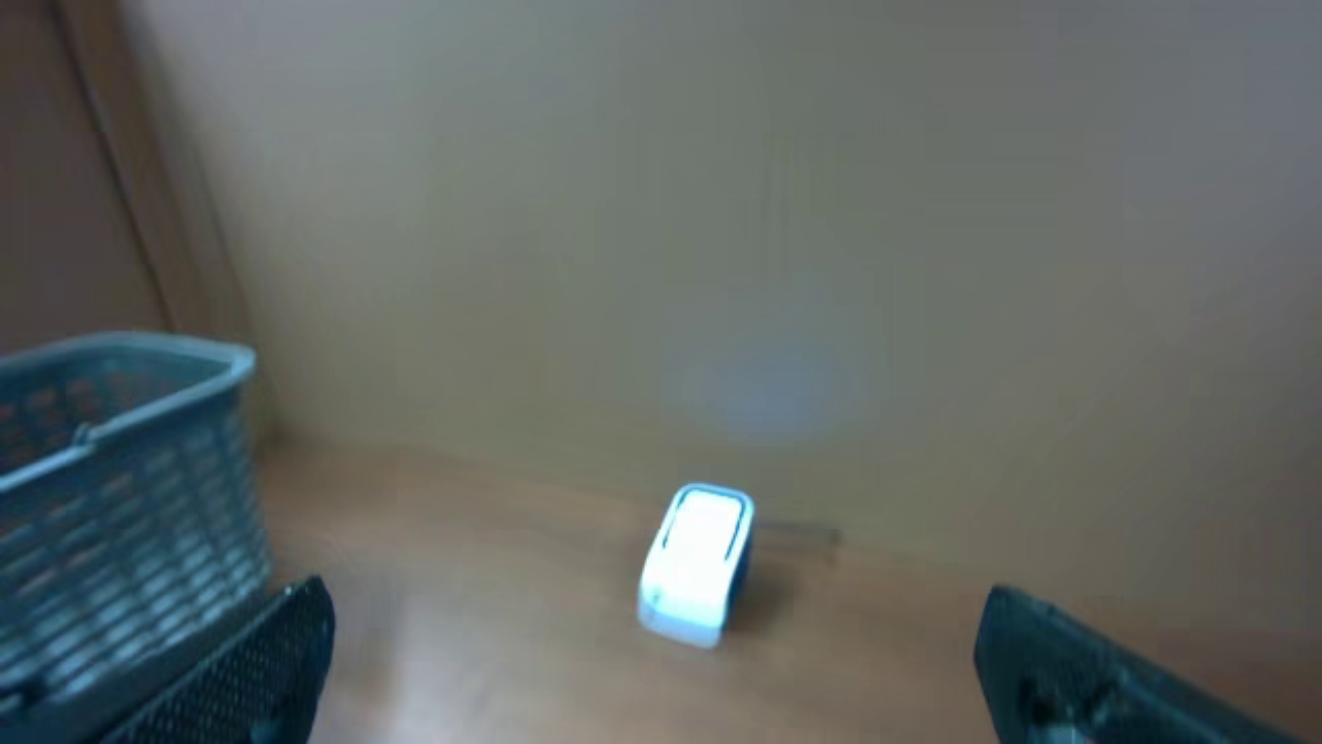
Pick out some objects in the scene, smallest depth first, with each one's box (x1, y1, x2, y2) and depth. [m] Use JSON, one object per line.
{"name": "gray plastic basket", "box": [0, 333, 271, 715], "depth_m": 0.560}
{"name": "white rectangular box", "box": [638, 484, 754, 649], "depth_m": 0.671}

